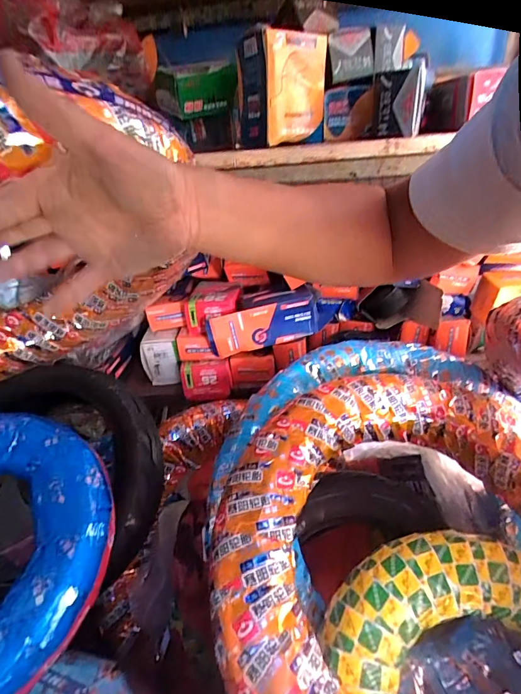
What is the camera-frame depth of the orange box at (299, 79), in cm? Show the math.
Edge pixels: (293, 30), (293, 143)
Actual size across the view ≈ 14.3 cm
Size in the image = 143 - 30 = 113 px
Focal length ≈ 390 px
Distance from the camera = focal length * actual size / size in the image = 390 * 14.3 / 113 = 49.4 cm
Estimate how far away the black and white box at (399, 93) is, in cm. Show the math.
Edge pixels: (414, 59), (411, 137)
Actual size across the view ≈ 9.1 cm
Size in the image = sqrt((414 - 411)^2 + (137 - 59)^2) = 78 px
Distance from the camera = focal length * actual size / size in the image = 390 * 9.1 / 78 = 45.5 cm
